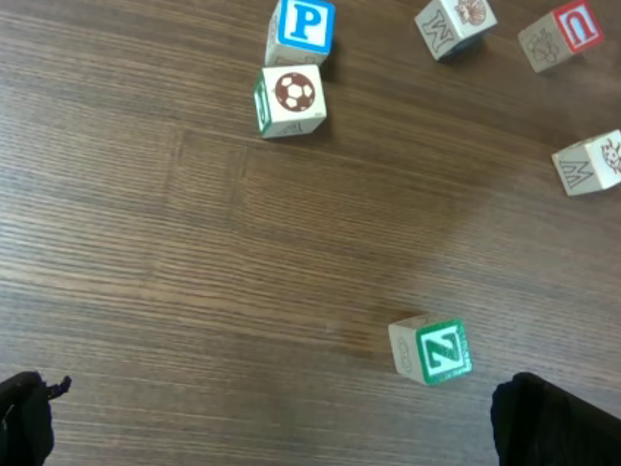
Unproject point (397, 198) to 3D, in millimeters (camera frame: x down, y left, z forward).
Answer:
(-21, -52, 292)

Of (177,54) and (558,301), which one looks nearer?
(177,54)

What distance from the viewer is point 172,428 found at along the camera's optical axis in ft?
0.788

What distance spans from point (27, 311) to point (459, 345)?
0.732ft

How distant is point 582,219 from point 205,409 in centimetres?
27.3

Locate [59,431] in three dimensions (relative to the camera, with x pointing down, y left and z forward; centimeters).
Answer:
(9.7, 12.3, 22.4)

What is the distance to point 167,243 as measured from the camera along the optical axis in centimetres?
24.9

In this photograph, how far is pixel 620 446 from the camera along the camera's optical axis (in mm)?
68

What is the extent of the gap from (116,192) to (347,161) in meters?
0.132

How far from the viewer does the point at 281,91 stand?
244 mm

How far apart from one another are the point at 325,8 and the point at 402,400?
22.4 cm

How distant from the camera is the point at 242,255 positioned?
260 millimetres

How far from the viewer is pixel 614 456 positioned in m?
0.069

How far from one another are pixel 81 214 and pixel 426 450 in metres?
0.234

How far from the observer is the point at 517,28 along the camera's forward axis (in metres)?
0.332

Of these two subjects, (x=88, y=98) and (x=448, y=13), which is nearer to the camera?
(x=88, y=98)

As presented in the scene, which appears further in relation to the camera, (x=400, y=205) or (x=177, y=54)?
(x=400, y=205)

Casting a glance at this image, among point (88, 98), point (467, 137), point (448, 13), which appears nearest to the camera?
point (88, 98)

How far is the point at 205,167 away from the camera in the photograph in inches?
10.19

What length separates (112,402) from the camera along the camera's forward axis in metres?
0.233

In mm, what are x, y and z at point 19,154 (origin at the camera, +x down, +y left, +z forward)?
(-40, 148, 231)

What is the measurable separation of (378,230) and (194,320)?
11.8 centimetres

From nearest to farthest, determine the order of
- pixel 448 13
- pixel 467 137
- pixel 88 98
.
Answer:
pixel 88 98
pixel 448 13
pixel 467 137
